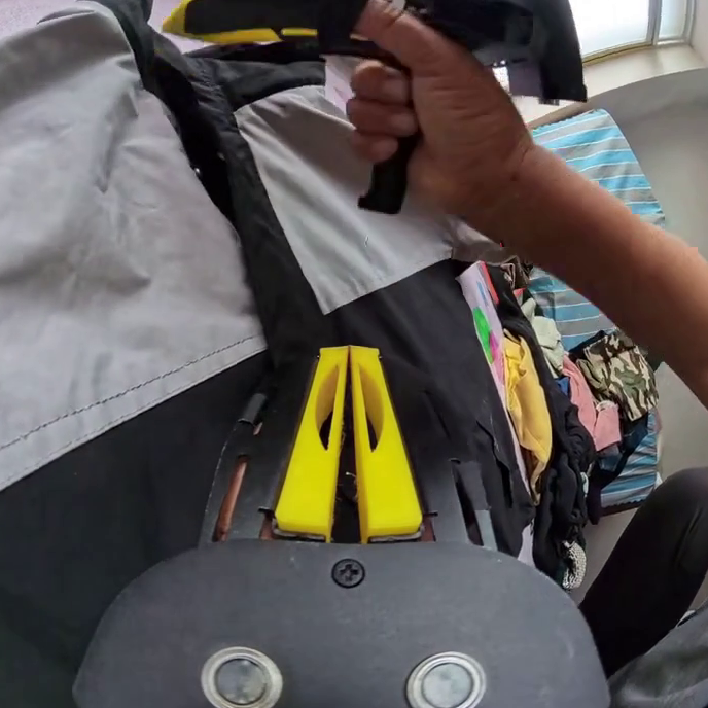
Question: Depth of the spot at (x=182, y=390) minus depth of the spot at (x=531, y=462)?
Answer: About -51.6 cm

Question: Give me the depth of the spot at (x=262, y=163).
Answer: About 19.0 cm

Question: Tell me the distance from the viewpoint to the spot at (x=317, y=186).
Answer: About 23.4 cm

